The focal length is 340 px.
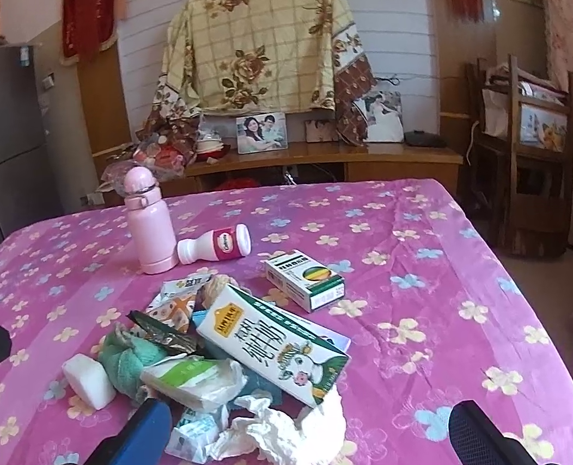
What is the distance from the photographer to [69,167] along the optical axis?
1.983 m

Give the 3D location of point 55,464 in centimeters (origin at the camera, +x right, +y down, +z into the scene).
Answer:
(-22.1, 19.4, 19.6)

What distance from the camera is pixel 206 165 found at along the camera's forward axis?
5.170 ft

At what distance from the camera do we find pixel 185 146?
63.16 inches

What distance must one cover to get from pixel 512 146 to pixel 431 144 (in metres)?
0.454

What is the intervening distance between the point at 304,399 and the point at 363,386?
67mm

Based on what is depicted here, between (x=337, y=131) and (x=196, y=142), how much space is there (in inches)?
27.37

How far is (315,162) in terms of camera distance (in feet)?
4.996

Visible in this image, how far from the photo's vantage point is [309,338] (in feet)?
0.792

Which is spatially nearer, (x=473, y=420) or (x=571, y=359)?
(x=473, y=420)

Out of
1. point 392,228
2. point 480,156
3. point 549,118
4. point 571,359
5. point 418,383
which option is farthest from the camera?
point 480,156

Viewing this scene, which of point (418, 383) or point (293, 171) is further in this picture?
point (293, 171)

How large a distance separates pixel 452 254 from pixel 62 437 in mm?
552

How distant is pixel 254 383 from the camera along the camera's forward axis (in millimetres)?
245

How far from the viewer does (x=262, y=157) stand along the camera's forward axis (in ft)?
5.160

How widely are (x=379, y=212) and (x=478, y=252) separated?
221 millimetres

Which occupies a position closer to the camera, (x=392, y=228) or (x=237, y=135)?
(x=392, y=228)

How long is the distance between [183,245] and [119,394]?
26.8cm

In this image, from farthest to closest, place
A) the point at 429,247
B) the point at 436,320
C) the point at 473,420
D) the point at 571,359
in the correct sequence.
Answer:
the point at 571,359 > the point at 429,247 > the point at 436,320 > the point at 473,420

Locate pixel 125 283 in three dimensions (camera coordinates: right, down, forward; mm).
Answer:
(-263, 71, 496)

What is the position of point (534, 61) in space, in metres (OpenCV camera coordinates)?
(1.350, -1.086, 1.345)

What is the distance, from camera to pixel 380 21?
1.460m

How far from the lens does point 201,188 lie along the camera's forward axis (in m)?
1.601
